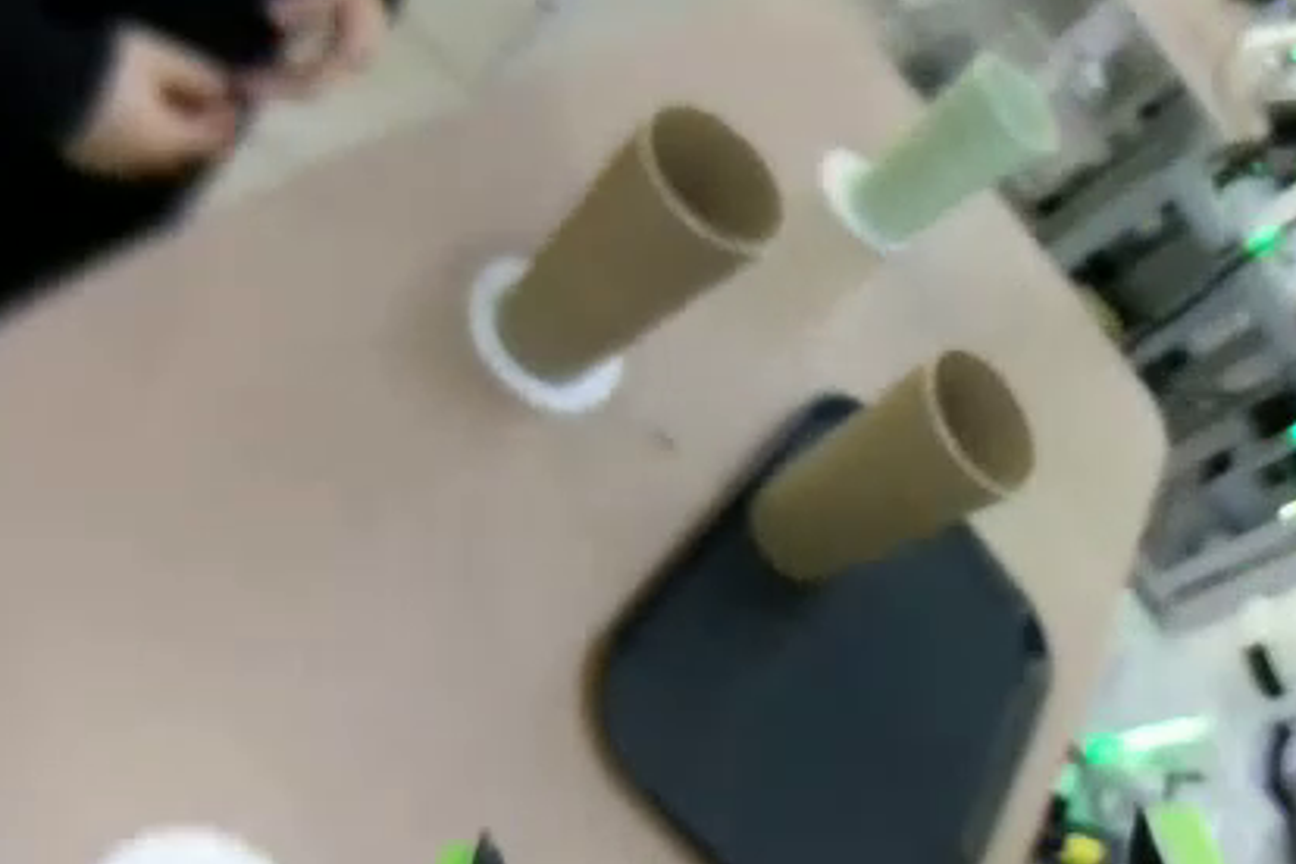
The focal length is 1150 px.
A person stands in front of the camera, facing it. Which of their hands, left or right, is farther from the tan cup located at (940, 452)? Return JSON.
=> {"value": "right"}
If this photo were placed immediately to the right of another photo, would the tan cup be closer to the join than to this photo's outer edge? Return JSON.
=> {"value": "no"}
